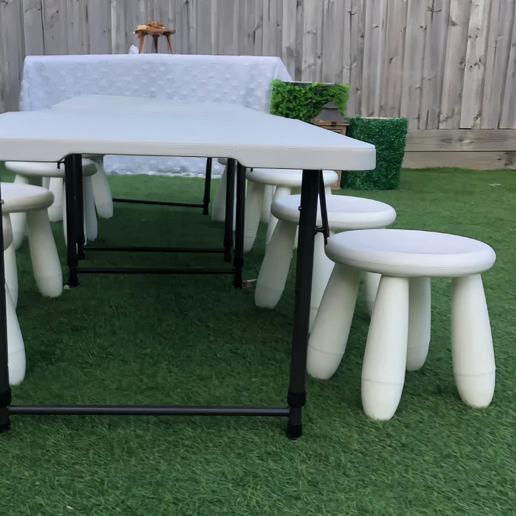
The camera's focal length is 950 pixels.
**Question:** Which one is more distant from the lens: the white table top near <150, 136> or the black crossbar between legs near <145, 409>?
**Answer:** black crossbar between legs

